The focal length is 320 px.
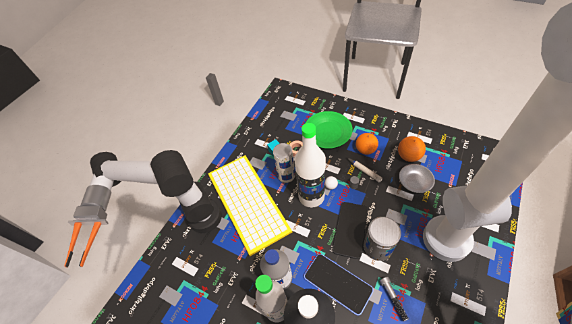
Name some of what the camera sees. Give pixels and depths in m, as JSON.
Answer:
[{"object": "bottle", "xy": [270, 298], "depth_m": 0.628}, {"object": "bolt", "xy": [394, 297], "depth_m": 0.755}, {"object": "bowl", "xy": [417, 178], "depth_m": 0.947}]

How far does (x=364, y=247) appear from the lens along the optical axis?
83.3 centimetres

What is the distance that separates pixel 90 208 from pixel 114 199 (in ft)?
4.260

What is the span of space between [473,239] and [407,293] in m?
0.216

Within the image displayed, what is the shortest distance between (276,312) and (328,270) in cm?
19.2

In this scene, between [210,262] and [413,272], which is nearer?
[413,272]

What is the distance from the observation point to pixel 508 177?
1.766 feet

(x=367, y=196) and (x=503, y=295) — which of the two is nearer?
(x=503, y=295)

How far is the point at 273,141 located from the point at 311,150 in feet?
1.013

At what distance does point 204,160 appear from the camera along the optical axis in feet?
7.011

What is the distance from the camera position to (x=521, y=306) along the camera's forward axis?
149.6 cm

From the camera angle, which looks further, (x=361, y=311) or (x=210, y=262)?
(x=210, y=262)

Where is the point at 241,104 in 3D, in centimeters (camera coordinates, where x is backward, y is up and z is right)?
(-240.2, 42.1, -32.7)

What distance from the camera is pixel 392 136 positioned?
1.049m

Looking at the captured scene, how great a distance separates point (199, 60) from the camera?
2750 millimetres

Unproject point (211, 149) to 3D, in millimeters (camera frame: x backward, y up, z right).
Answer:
(-2184, 84, -501)

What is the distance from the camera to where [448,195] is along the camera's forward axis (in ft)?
2.264

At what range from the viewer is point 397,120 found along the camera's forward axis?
1084 mm
